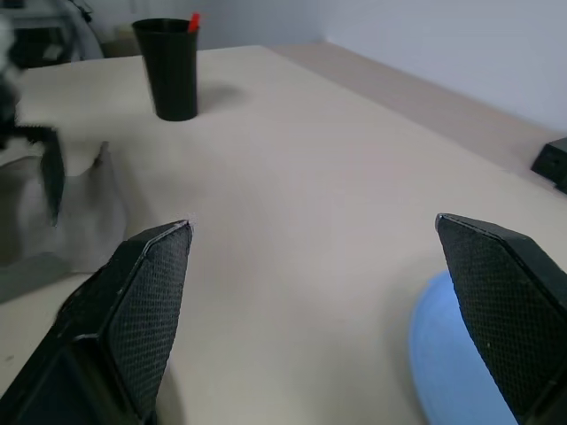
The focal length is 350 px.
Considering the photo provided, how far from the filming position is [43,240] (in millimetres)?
288

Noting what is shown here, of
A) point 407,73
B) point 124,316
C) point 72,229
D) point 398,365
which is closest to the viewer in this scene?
point 124,316

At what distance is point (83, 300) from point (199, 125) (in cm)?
44.7

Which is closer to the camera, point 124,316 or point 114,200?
point 124,316

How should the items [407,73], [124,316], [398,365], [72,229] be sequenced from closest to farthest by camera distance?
[124,316]
[398,365]
[72,229]
[407,73]

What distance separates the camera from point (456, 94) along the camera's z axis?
2.110 ft

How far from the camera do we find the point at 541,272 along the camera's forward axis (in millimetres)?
65

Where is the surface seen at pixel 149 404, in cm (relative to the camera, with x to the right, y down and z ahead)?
(-2.6, 3.8, 6.8)

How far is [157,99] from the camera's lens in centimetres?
46.2

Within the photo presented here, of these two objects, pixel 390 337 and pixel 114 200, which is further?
pixel 114 200

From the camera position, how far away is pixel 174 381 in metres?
0.214

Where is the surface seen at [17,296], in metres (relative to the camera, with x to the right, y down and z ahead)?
(-0.191, 0.061, 0.251)

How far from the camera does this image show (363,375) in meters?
0.222

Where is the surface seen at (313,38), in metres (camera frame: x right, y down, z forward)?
(0.084, -0.429, 0.853)

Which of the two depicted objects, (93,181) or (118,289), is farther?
(93,181)

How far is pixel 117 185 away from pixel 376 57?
2.035 ft

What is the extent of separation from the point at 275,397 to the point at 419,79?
689 millimetres

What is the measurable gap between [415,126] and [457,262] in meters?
0.507

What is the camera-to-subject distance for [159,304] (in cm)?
7.4

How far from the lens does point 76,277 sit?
267 millimetres

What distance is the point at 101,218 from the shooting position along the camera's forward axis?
31.4 centimetres
